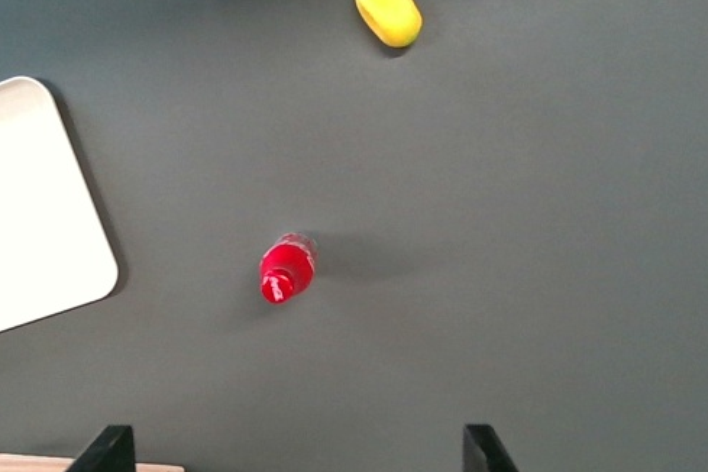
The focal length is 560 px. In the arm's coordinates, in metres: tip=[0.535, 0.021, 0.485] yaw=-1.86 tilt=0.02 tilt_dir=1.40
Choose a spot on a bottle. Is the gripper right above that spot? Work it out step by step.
Bottle: pixel (287, 265)
Going straight down, the gripper lands at: (331, 234)
Error right in the picture ≈ -0.038 m
Error up in the picture ≈ -0.015 m
Picture right, in the arm's axes = (cos(yaw), sin(yaw)) = (cos(-1.86), sin(-1.86)) = (-0.285, -0.958)
Picture up, in the arm's axes = (-sin(yaw), cos(yaw)) = (0.958, -0.285)
Move = error right × picture right + error up × picture up = -0.038 × (-0.285, -0.958) + (-0.015) × (0.958, -0.285) = (-0.004, 0.041) m
New position = tip + move = (0.535, 0.021) + (-0.004, 0.041) = (0.531, 0.062) m
Distance to move = √((-0.004)² + 0.041²) = 0.041 m
Lined up (within 0.02 m)? 0.041 ≥ 0.02, so no
